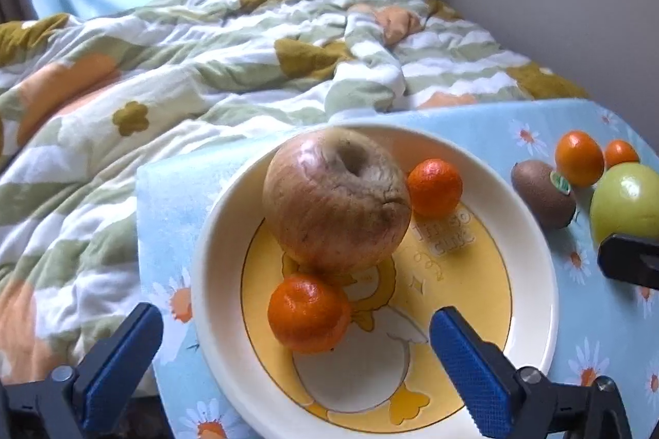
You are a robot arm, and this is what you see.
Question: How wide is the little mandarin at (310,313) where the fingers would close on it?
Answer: 3.6 cm

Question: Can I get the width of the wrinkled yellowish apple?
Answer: 6.4 cm

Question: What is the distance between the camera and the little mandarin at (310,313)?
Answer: 12.7 cm

